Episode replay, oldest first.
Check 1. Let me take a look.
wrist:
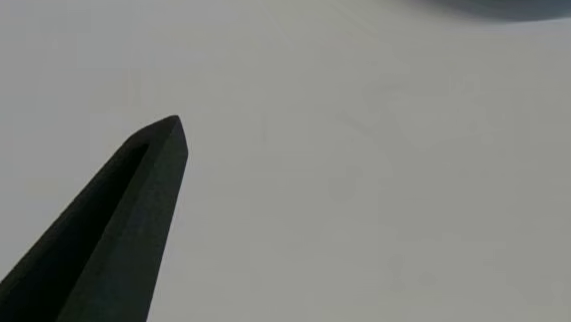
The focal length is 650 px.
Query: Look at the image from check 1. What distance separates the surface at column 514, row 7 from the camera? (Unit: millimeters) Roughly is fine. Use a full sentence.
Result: The camera is separated from the surface at column 514, row 7 by 363 millimetres.
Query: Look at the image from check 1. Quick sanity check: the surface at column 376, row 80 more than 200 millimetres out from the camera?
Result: Yes.
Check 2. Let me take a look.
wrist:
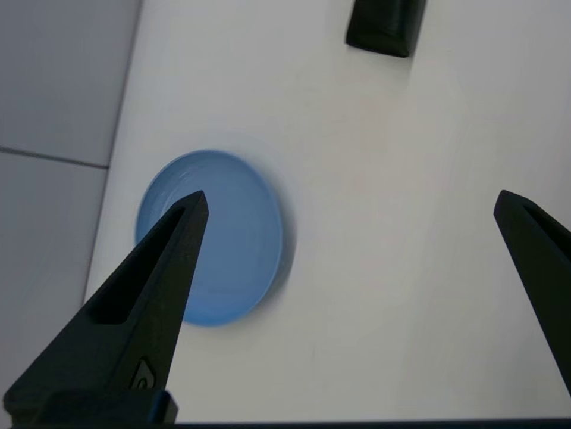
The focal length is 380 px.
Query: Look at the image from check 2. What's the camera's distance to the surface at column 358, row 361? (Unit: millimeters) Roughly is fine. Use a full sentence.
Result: The surface at column 358, row 361 has a depth from the camera of 393 millimetres.
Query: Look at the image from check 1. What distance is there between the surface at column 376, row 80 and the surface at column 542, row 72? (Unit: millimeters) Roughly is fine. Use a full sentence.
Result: The estimated distance from the surface at column 542, row 72 to the surface at column 376, row 80 is 87 millimetres.
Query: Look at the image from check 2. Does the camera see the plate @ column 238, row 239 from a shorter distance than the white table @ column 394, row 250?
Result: No.
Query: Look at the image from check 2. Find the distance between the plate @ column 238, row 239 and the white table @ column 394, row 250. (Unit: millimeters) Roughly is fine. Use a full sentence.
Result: The straight-line distance between the plate @ column 238, row 239 and the white table @ column 394, row 250 is 181 millimetres.
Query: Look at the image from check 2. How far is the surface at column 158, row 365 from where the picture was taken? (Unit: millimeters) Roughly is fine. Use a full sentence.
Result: The camera sees the surface at column 158, row 365 at a depth of 85 millimetres.
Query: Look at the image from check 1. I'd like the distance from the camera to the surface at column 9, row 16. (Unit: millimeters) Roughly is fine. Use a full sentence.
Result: The surface at column 9, row 16 sits 466 millimetres from the camera.
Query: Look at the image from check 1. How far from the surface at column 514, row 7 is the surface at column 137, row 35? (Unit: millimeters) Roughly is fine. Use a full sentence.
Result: Between the surface at column 137, row 35 and the surface at column 514, row 7, the distance is 231 millimetres.
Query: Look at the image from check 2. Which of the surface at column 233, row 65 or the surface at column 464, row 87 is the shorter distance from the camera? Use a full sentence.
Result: Checking the surface at column 233, row 65 against the surface at column 464, row 87, the one with less depth is the surface at column 464, row 87.
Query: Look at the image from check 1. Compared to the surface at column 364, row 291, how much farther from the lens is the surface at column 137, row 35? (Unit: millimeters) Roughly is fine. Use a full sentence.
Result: The depth of the surface at column 137, row 35 exceeds that of the surface at column 364, row 291 by 166 millimetres.
